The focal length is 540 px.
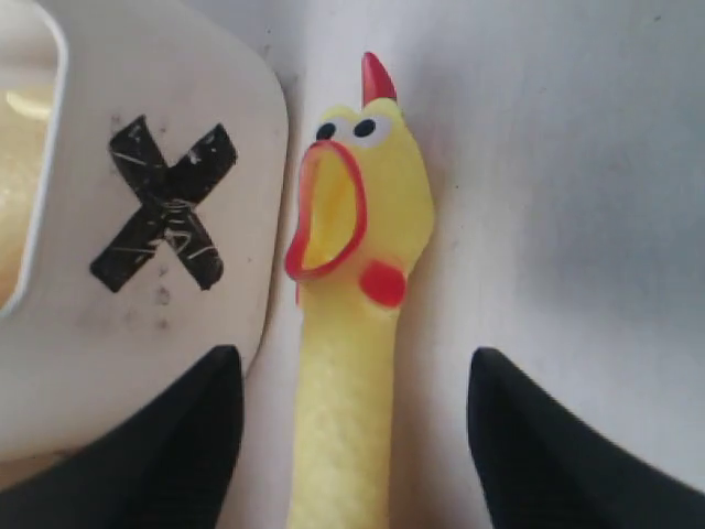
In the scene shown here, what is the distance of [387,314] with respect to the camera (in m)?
0.142

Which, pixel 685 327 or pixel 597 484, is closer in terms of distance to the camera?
pixel 597 484

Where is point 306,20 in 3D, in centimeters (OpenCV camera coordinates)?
(-1.9, -9.2, 22.8)

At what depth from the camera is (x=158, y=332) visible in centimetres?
16.8

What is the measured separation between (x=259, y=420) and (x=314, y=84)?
133 millimetres

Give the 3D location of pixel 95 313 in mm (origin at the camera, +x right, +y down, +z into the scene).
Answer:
(-70, 20, 150)

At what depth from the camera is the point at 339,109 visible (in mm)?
150

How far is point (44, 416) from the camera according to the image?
146 mm

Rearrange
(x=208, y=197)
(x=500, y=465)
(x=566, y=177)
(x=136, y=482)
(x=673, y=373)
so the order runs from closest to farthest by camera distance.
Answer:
(x=136, y=482) → (x=500, y=465) → (x=673, y=373) → (x=566, y=177) → (x=208, y=197)

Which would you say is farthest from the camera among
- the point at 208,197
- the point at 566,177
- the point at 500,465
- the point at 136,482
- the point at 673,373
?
the point at 208,197

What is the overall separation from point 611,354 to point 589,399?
13mm

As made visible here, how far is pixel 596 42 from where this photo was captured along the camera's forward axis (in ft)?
0.500

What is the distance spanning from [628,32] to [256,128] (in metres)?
0.123

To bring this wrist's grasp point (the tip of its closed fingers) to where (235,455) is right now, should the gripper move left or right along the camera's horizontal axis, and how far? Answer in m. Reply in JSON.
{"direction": "left", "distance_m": 0.026}

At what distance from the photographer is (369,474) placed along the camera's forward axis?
136mm

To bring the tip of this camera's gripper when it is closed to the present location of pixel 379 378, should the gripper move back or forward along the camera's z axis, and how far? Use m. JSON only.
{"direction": "forward", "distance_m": 0.022}

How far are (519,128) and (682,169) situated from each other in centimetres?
4.5

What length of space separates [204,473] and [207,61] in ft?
0.443

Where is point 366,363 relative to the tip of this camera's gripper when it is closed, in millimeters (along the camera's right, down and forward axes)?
(2, 0, 20)

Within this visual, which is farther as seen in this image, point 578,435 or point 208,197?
point 208,197

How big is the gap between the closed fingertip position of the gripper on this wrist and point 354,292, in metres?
0.026

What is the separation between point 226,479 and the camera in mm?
108

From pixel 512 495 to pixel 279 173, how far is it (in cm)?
14.8

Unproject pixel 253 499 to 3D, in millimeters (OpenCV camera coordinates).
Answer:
(-36, 95, 200)

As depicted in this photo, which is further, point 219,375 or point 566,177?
point 566,177

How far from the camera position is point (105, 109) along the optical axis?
0.150m

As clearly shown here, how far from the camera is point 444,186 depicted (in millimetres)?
174
